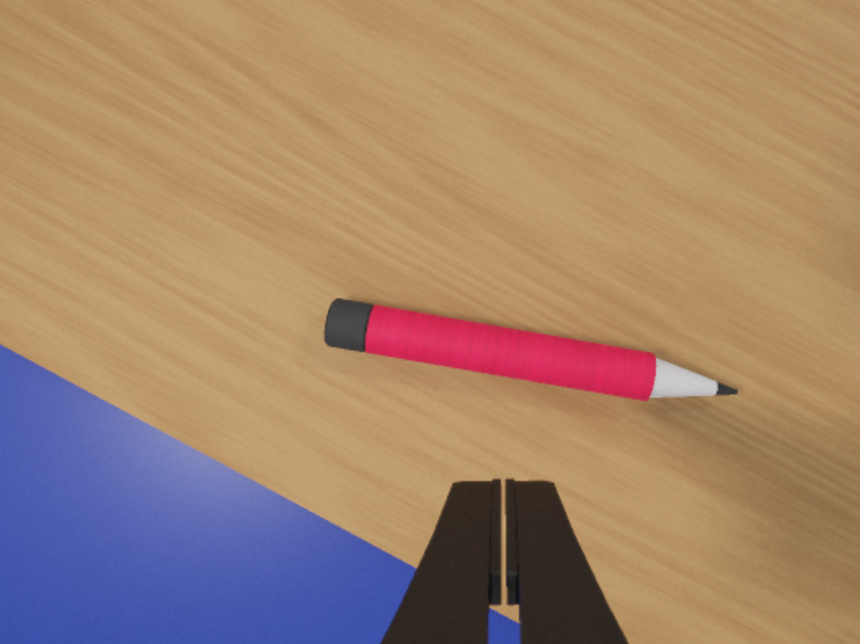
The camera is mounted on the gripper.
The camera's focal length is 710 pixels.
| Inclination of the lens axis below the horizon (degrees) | 86° |
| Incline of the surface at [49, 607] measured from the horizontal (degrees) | 0° |
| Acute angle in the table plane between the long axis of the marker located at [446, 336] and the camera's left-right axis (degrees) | 10° |
